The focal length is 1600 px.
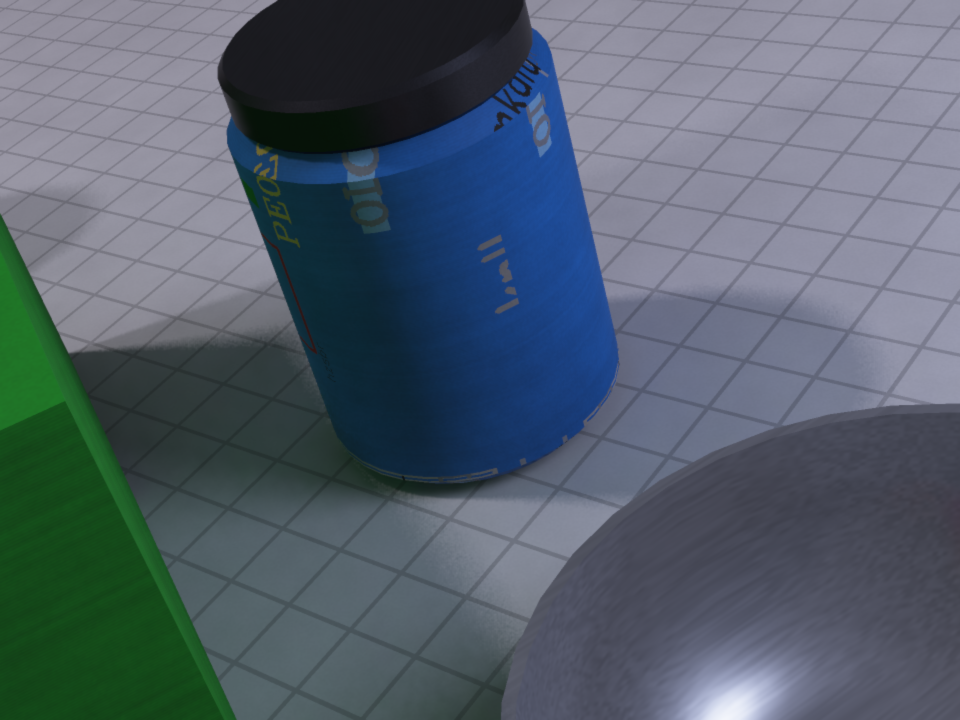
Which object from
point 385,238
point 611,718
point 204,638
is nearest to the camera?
point 611,718

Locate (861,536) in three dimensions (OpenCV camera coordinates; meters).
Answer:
(0.087, 0.040, 0.365)

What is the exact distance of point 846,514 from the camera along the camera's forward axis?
1.197 ft

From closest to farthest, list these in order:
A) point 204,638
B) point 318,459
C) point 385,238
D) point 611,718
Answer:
point 611,718 < point 385,238 < point 204,638 < point 318,459

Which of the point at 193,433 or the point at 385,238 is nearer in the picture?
the point at 385,238

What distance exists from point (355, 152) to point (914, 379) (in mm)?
171

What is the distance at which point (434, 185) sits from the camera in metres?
0.391

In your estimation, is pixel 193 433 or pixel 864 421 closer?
pixel 864 421

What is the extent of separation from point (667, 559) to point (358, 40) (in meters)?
0.153

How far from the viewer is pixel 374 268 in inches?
15.91

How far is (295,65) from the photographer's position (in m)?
0.401

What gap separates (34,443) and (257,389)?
0.289m

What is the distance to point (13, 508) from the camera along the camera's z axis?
0.229 m

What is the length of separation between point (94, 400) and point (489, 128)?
20.4 centimetres

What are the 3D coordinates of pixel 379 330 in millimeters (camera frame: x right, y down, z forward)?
(-26, -8, 417)

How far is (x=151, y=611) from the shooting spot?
249 mm

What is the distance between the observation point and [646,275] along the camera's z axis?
20.26 inches

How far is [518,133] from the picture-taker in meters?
0.398

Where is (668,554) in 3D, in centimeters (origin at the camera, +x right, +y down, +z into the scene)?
(4.2, 4.3, 35.7)

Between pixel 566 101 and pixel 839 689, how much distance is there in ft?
1.039

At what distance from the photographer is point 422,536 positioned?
44.1 centimetres

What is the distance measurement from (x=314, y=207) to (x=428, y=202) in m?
0.029

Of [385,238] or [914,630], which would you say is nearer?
[914,630]
